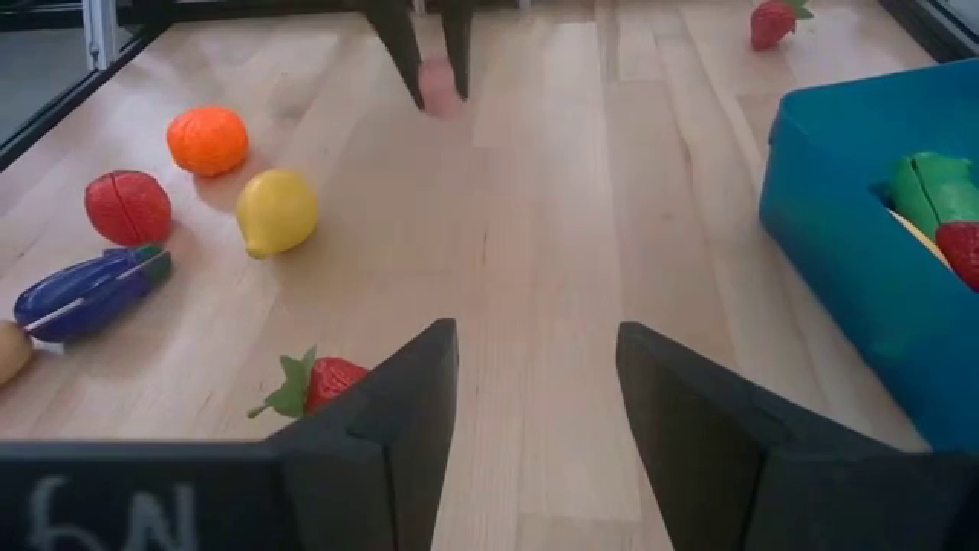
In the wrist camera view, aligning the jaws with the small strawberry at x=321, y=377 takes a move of 8 centimetres to the left and 6 centimetres down.
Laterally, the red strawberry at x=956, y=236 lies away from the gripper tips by 19 centimetres to the right.
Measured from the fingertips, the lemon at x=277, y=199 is 22 centimetres away.
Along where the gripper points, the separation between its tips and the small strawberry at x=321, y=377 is 9 centimetres.
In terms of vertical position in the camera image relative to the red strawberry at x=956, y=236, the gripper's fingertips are further down.
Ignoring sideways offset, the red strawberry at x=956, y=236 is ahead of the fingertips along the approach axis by 11 centimetres.
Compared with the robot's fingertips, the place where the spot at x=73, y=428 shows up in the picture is lower.
